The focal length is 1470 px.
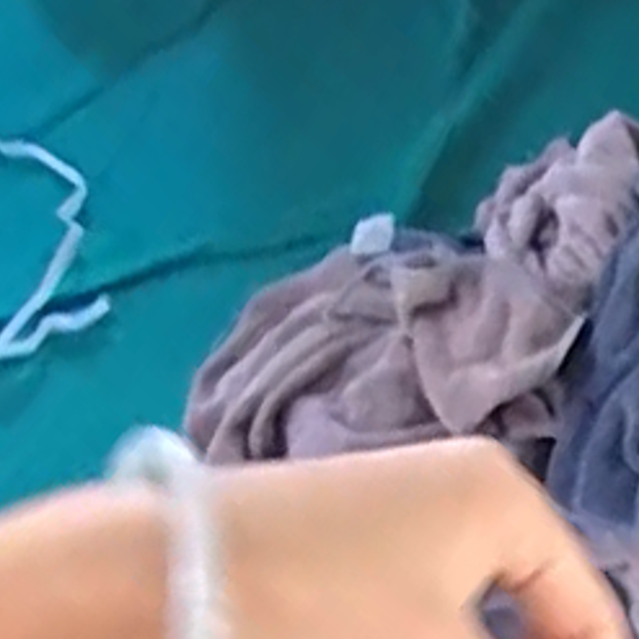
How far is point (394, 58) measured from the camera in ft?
3.829

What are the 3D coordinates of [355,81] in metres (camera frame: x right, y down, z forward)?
(0.029, -0.188, 1.153)

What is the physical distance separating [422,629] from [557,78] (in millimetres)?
869

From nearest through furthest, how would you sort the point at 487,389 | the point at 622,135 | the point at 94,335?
1. the point at 487,389
2. the point at 622,135
3. the point at 94,335

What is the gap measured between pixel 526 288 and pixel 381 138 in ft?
1.236

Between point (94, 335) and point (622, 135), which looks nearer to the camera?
point (622, 135)

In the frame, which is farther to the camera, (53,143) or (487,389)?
(53,143)

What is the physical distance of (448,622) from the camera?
0.308m

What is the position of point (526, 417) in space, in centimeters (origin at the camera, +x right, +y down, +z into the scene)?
(10.8, 5.1, 76.7)

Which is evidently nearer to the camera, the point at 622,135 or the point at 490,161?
the point at 622,135

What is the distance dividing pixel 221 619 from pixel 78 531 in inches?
1.32

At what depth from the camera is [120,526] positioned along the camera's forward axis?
29.2cm

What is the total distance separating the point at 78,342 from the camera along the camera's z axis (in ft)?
3.304

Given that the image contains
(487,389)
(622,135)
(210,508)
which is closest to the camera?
(210,508)

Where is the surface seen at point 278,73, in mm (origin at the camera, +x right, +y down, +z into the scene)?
(-33, -198, 1176)

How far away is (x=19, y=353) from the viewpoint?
98.0cm

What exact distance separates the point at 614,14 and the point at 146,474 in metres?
0.932

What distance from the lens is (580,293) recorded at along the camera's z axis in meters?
0.786

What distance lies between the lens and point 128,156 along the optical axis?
1.113 metres

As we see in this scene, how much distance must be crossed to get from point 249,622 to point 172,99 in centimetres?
91.2

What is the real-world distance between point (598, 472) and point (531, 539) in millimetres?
416

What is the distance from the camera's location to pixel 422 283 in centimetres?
79.8

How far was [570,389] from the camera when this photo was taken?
761 millimetres
